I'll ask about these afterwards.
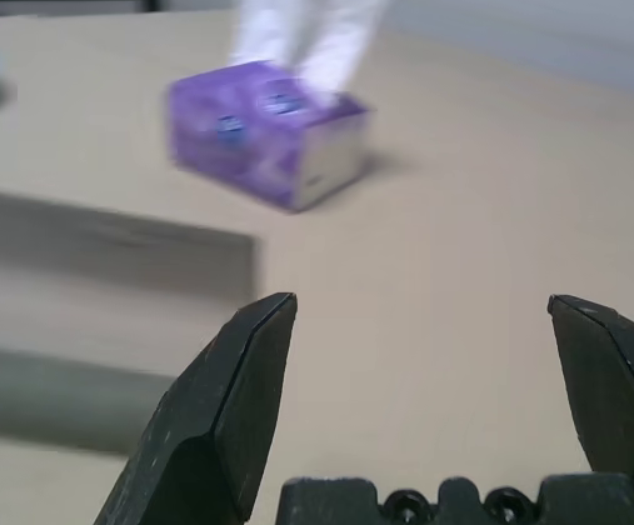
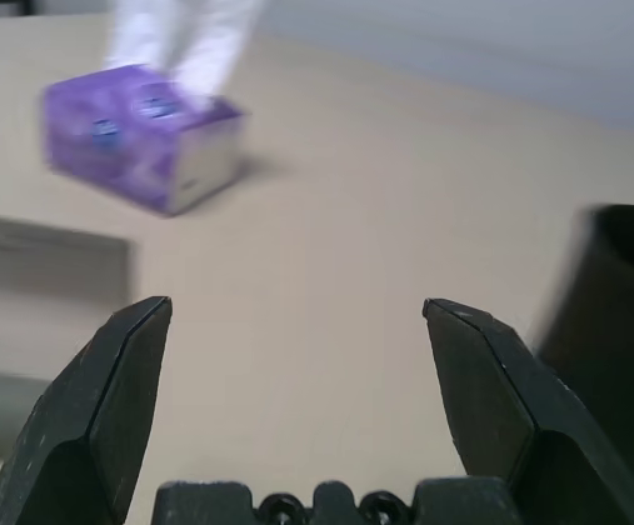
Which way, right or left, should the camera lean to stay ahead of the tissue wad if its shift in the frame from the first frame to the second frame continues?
left
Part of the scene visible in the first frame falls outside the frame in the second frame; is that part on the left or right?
left
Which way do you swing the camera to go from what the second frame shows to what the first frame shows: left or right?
left
